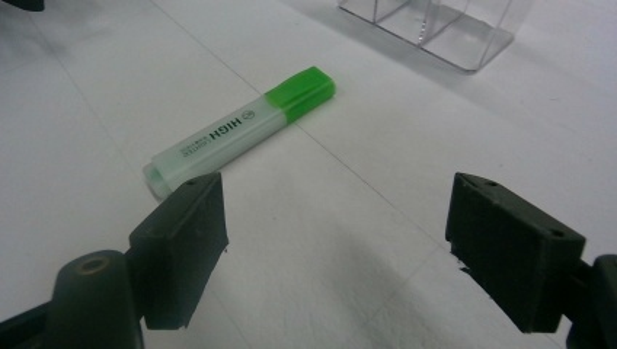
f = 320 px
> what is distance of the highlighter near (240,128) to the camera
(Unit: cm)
17.7 cm
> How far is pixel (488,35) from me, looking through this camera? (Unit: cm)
22.1 cm
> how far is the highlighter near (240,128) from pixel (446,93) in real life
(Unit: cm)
13.0 cm
